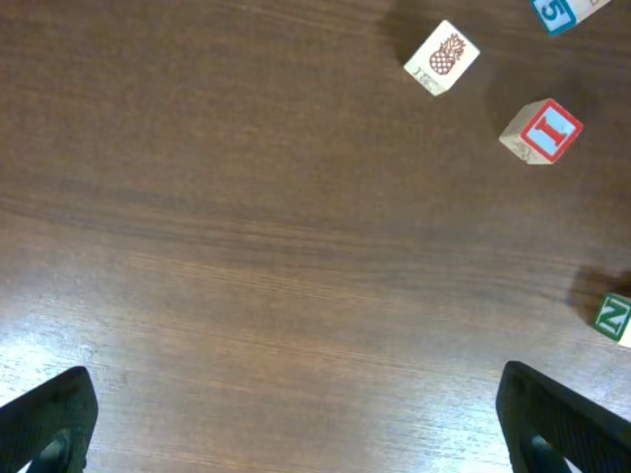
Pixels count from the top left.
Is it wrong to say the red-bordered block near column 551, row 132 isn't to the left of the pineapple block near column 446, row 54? no
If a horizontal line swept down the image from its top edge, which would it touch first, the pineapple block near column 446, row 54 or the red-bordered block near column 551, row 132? the pineapple block
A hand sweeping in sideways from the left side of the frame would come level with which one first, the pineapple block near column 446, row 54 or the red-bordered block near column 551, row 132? the pineapple block
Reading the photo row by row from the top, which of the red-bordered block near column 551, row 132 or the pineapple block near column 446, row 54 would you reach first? the pineapple block
